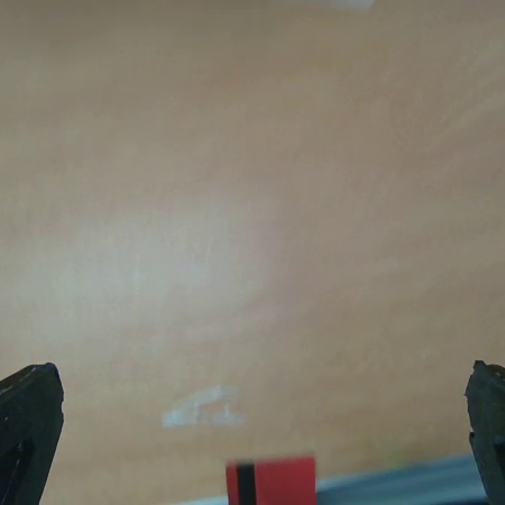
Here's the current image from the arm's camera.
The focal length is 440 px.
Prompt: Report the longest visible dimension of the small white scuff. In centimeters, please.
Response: 3.5 cm

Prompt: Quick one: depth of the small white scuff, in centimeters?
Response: 24.0 cm

